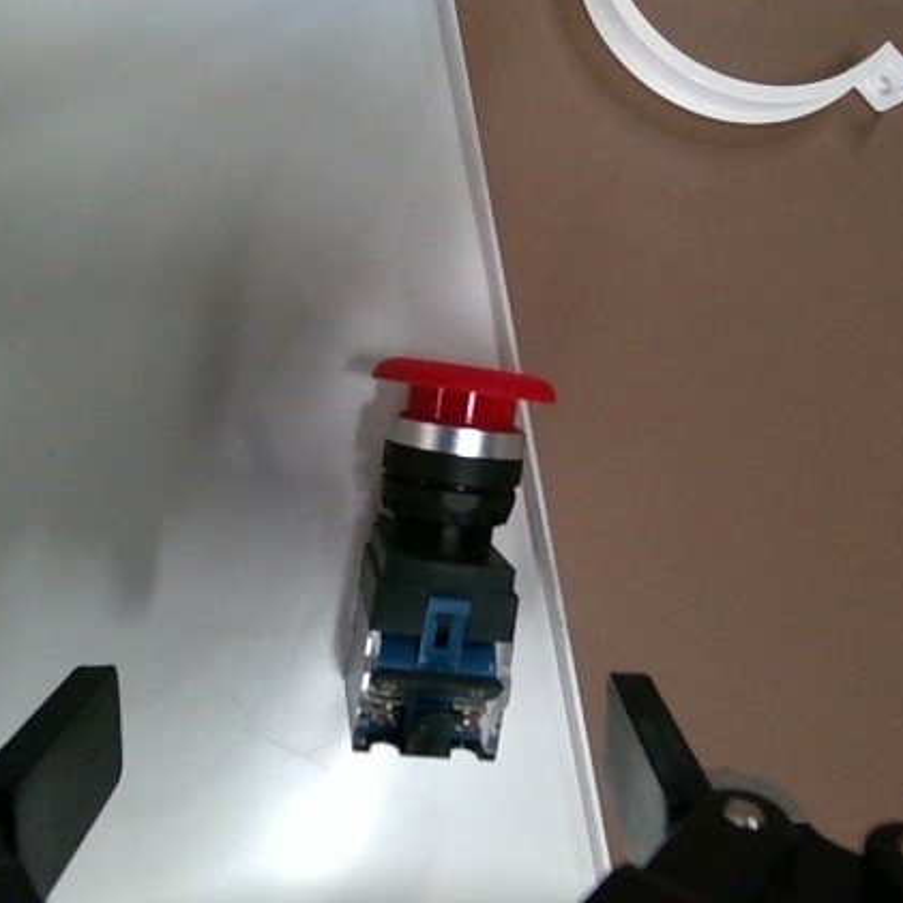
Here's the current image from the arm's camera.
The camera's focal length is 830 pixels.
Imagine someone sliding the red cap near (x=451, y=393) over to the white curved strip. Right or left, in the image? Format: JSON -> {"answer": "right"}
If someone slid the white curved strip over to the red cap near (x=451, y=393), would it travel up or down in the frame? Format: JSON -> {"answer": "down"}
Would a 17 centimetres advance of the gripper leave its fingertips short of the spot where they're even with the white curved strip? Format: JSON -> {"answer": true}
